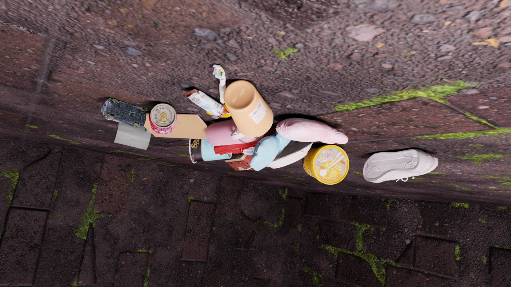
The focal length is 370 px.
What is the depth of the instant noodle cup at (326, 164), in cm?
113.1
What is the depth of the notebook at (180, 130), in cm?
104.0
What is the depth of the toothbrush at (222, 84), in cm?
66.7
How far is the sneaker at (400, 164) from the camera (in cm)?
106.5
